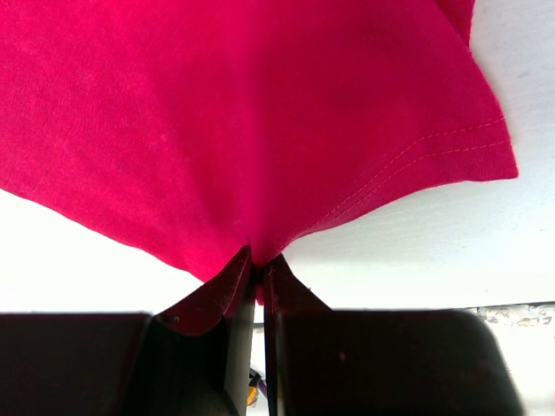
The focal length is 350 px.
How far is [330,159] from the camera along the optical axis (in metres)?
0.115

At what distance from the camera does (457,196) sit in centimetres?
12.6

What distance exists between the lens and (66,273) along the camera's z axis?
0.628 ft

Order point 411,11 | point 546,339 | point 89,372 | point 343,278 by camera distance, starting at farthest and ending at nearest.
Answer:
point 546,339 → point 343,278 → point 411,11 → point 89,372

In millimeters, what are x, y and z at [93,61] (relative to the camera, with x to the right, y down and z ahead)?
(-54, -43, 101)

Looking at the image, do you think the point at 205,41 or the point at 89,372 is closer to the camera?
the point at 89,372

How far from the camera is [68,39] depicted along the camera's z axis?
0.319ft

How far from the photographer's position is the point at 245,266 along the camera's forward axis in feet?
0.389

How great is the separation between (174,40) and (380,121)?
0.064m

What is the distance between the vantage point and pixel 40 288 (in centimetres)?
20.8

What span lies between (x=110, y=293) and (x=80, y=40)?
15.4cm

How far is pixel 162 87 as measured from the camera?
0.105 metres

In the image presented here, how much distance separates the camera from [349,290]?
0.183 m

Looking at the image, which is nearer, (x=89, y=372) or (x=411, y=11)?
(x=89, y=372)

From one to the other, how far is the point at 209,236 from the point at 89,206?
51mm

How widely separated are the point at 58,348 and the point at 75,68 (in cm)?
9.9

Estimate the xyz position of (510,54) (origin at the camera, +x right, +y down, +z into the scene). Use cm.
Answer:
(5.8, -3.9, 8.7)

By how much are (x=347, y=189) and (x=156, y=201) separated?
2.94 inches

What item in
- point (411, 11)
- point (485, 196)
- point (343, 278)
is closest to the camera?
point (411, 11)

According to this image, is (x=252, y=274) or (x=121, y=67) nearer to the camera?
(x=121, y=67)

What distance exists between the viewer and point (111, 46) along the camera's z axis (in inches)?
3.84

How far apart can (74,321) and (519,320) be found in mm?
232

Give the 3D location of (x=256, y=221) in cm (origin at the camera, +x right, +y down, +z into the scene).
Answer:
(-0.8, 0.5, 13.5)
